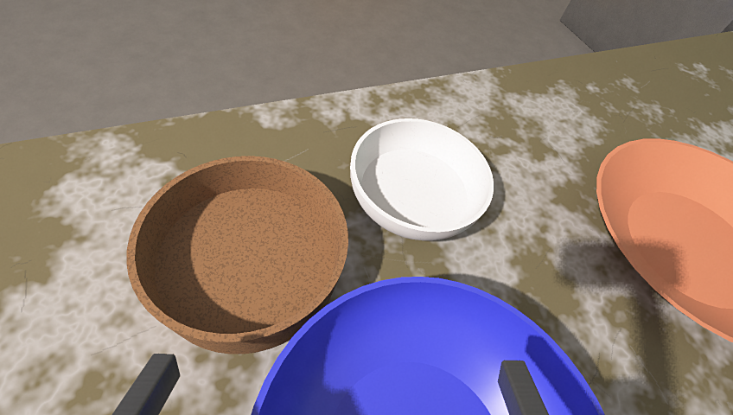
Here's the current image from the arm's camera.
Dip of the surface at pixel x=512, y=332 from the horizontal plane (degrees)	74 degrees
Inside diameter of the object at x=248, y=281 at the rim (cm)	9.8 cm
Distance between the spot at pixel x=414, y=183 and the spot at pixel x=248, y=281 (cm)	12.2 cm
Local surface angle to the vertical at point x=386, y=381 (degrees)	90 degrees
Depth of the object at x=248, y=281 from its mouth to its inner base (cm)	2.3 cm
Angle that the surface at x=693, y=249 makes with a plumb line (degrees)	90 degrees
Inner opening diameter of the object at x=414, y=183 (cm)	8.5 cm
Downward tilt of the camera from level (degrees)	55 degrees
